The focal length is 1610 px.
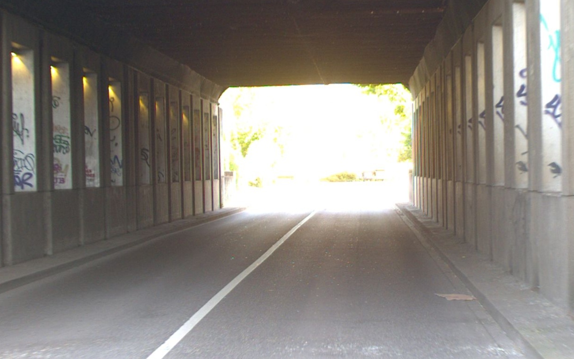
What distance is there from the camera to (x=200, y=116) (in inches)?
1970

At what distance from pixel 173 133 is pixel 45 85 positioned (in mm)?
17190

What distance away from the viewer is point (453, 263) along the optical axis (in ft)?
81.9

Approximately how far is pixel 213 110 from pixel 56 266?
2921cm

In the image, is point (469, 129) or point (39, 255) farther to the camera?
point (469, 129)

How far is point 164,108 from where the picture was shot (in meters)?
40.8

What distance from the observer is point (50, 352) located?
1390 cm

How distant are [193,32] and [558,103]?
20584 millimetres

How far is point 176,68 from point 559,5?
2724cm

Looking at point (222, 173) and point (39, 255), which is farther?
point (222, 173)

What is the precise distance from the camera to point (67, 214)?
91.0 feet

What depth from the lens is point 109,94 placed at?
32.8 m

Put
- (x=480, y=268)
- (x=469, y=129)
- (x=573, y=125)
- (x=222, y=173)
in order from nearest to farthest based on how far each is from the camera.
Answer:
(x=573, y=125), (x=480, y=268), (x=469, y=129), (x=222, y=173)

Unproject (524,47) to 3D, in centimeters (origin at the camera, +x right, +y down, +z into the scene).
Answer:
(298, -164, 2013)

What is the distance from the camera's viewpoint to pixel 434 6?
112 feet

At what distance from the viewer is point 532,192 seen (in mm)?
19250

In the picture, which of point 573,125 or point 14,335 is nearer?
point 14,335

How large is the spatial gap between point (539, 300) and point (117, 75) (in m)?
18.5

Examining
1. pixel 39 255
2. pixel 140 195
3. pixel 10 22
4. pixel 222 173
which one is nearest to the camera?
pixel 10 22

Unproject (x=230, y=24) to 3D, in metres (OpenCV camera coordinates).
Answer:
(-1.14, -3.14, 32.77)

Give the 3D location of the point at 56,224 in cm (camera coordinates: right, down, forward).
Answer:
(-381, 74, 2675)

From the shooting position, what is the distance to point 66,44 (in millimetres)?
28085

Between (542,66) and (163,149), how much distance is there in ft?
77.2
